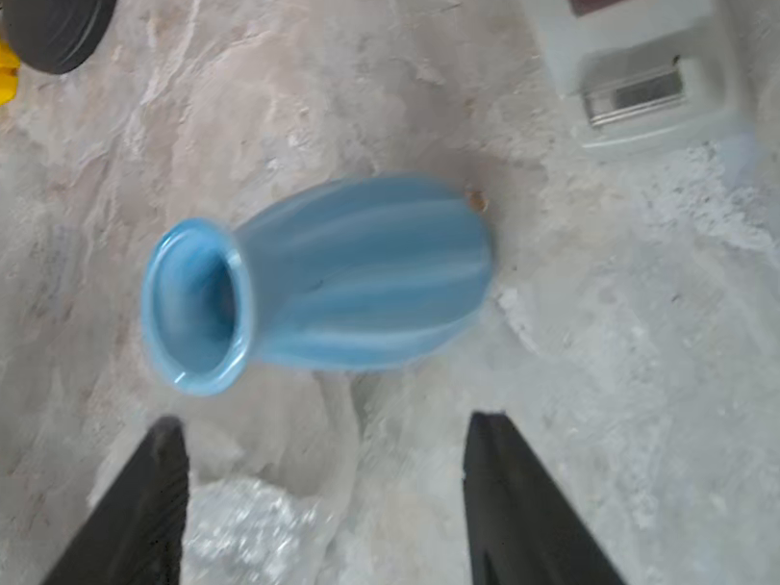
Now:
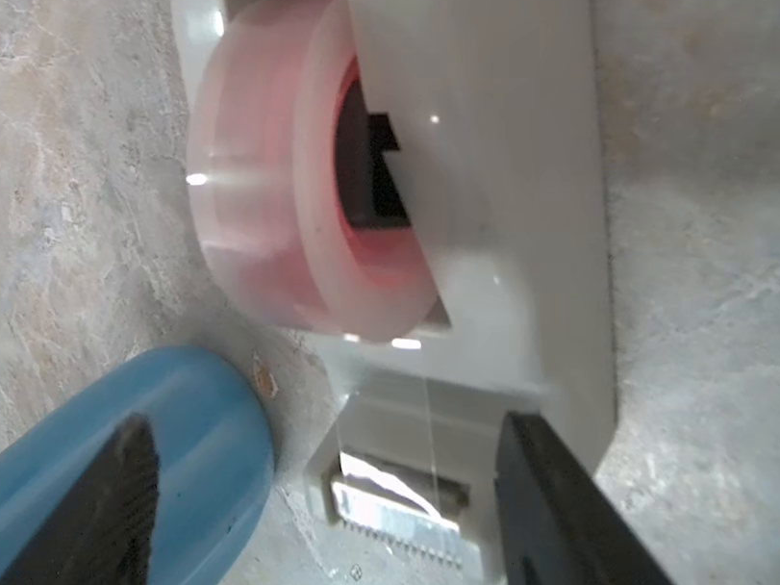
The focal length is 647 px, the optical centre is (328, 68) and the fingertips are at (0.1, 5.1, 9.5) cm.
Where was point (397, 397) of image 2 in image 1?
[611, 73]
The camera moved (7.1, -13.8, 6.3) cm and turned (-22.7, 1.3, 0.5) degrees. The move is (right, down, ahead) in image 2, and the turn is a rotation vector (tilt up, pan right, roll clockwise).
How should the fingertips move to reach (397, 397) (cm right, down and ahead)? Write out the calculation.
In image 1: (611, 73)
Lens distortion: small
Corrected for the turn = (611, 73) rotated by (22.7, -1.3, -0.5) degrees = (614, -198)
Parallax in y = -198 − 397 = -595 px
Pixels from centre = -198 − 68 = -266 px
Depth = (focal length × move down − pixels from centre × move ahead) ÷ parallax = (647 × (-13.8) − (-266) × 6.3) ÷ (-595) = (-8928.6 − (-1675.8)) ÷ (-595) = -7252.8 ÷ (-595) = 12.2 cm
Right of the camera ≈ 1.3 cm
Down from the camera ≈ 5.8 cm
From the fingertips = (right, down, depth) − fingertips = (1.3, 5.8, 12.2) − (0.1, 5.1, 9.5) = (1.2, 0.7, 2.7) cm
Would the fingertips close on that exact spot? no
